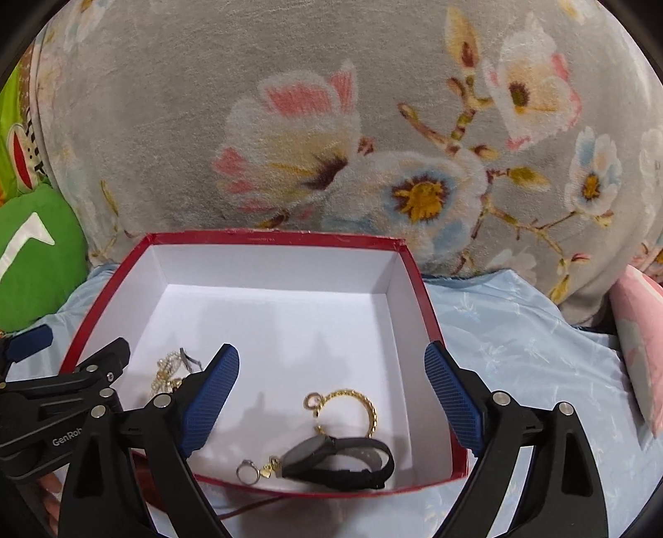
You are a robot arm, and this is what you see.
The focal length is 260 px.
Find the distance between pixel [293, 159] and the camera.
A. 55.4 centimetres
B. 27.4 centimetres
B. 27.4 centimetres
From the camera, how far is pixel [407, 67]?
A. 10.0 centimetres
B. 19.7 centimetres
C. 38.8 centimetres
B. 19.7 centimetres
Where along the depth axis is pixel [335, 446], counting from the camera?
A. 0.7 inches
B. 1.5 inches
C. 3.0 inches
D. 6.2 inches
D. 6.2 inches
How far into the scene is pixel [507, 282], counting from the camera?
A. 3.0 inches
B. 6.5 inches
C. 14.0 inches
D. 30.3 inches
C. 14.0 inches
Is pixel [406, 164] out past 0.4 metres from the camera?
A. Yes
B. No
B. No
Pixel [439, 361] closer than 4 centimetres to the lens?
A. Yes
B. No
B. No
